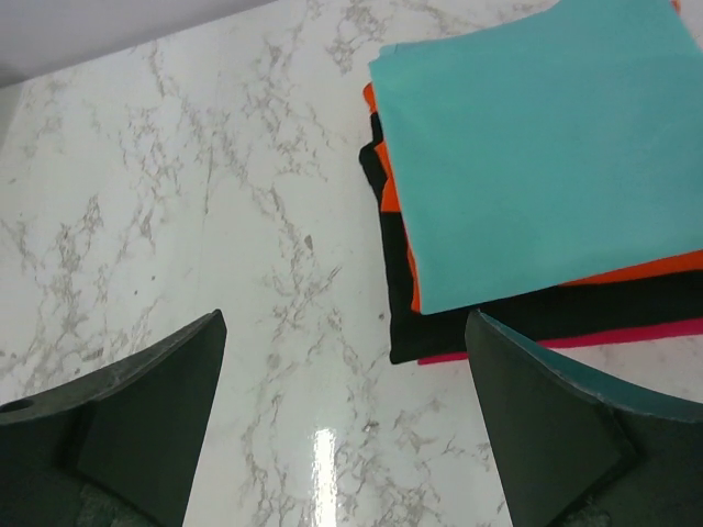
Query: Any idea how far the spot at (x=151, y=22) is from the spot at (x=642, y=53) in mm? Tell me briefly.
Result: 536 mm or so.
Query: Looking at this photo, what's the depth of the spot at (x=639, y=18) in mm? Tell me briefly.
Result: The spot at (x=639, y=18) sits about 272 mm away.
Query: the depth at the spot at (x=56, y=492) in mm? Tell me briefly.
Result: That's 66 mm.
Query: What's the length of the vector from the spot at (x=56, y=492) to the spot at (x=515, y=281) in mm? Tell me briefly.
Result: 219 mm or so.
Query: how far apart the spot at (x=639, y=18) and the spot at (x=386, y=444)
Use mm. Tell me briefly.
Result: I get 330 mm.
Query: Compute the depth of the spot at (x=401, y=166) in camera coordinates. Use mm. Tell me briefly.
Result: Around 283 mm.
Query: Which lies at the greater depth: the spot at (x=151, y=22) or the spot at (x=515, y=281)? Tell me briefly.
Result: The spot at (x=151, y=22).
